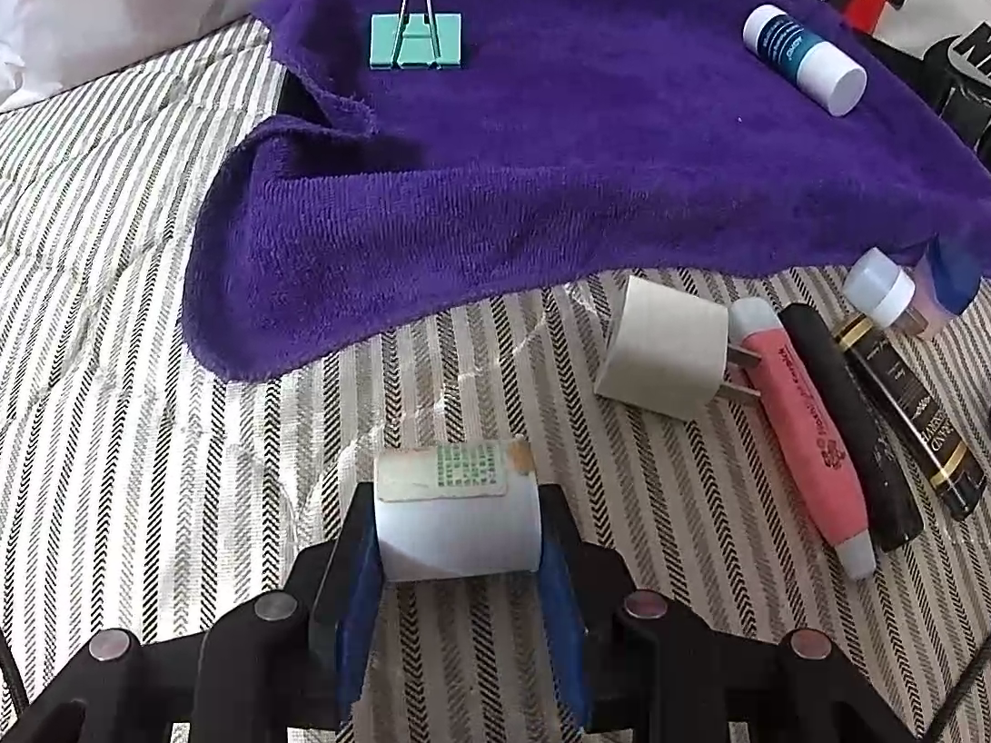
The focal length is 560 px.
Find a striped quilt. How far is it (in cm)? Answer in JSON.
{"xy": [40, 363], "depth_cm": 14.6}
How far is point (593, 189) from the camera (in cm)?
13.8
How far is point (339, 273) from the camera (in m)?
0.141
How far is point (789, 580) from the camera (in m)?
0.115
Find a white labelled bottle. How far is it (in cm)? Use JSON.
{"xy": [453, 519], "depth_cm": 9.7}
